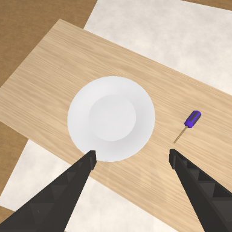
Prompt: Test item: indicate whether the plate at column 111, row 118 is located left or right of the gripper. Answer in a sentence.
Response: The side of the gripper that the plate is on is the left.

Prompt: What is the depth gap between the gripper fingertips and the plate, along the approach direction only? Answer in a sentence.
Response: Moving straight along its axis, the tool tip reaches the level of the plate after 15 centimeters.

